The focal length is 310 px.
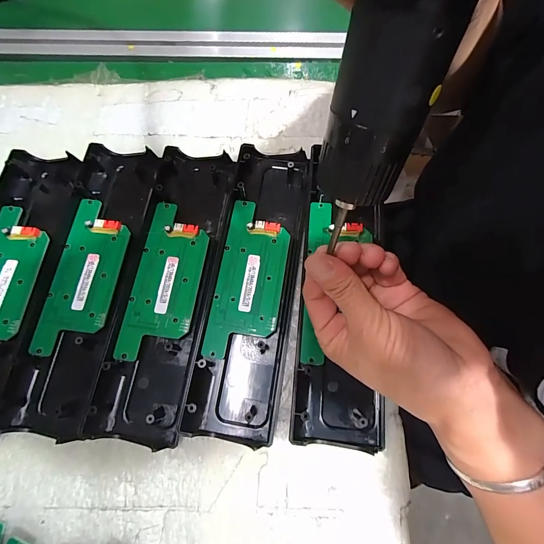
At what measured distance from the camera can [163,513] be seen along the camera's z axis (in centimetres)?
22.1

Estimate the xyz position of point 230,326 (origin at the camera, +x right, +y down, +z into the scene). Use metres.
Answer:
(-0.033, 0.043, 0.246)

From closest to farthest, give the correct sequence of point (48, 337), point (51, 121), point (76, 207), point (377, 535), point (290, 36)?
1. point (377, 535)
2. point (48, 337)
3. point (76, 207)
4. point (51, 121)
5. point (290, 36)

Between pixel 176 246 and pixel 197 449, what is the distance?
0.16 m

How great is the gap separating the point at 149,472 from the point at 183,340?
9.6cm

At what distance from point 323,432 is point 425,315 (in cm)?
11.6

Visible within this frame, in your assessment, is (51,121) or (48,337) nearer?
(48,337)

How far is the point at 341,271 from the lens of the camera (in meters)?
0.16

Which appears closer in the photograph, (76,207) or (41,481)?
(41,481)

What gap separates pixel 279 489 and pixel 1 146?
410mm

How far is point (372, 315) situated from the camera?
16.4 centimetres

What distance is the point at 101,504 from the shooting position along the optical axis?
0.22 m

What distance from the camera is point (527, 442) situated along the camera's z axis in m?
0.16

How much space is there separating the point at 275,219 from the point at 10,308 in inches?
9.25

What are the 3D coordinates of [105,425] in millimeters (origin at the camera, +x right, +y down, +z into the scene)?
(-123, 114, 229)

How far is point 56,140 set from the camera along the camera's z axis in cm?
31.7

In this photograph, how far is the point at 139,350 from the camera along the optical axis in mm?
246

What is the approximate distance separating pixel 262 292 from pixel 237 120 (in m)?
0.19

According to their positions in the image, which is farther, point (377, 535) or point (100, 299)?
point (100, 299)

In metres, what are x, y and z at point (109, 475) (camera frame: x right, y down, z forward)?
(-0.119, 0.149, 0.227)

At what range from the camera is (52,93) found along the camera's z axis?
1.103 ft

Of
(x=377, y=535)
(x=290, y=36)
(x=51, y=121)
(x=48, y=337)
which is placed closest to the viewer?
(x=377, y=535)

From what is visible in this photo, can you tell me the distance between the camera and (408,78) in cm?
9.4
